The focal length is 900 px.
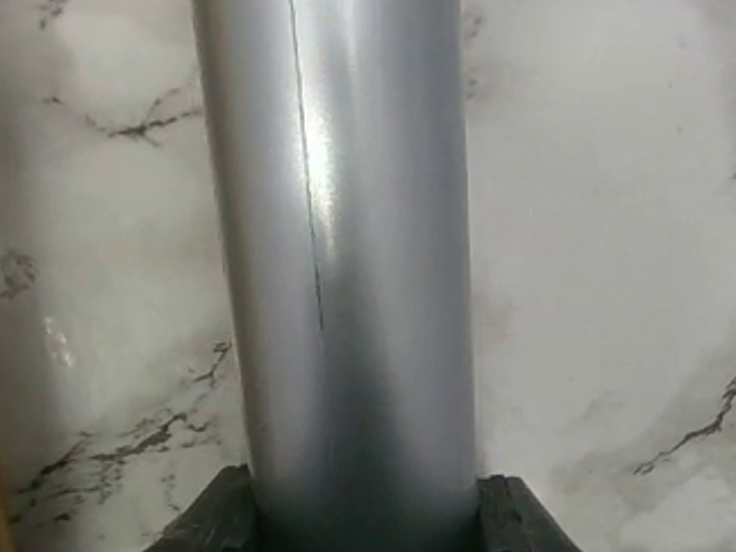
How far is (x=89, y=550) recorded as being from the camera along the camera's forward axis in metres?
0.150

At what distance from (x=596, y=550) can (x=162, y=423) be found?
8.2cm

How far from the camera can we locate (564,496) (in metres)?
0.159

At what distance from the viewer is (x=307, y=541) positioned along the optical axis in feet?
0.383

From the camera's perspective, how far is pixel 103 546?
5.90 inches

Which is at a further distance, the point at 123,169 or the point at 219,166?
the point at 123,169

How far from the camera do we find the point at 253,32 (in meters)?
0.107

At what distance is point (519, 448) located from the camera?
15.8 centimetres

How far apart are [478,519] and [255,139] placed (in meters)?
0.060

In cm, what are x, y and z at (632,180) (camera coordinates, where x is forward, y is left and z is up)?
(15.6, -4.6, 1.7)

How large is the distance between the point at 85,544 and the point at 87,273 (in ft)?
0.150

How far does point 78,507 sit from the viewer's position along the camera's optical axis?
0.488ft

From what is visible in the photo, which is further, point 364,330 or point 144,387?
point 144,387

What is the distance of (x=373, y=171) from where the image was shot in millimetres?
108

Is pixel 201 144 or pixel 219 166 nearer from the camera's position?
pixel 219 166

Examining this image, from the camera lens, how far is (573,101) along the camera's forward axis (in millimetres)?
154

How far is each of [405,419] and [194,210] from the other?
56 millimetres

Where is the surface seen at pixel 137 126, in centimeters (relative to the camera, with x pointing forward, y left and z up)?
(14.6, 3.6, 2.3)

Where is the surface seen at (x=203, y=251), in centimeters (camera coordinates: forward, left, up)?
(14.8, 2.7, 0.4)

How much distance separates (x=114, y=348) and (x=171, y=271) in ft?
0.052

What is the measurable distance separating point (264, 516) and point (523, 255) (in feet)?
0.214
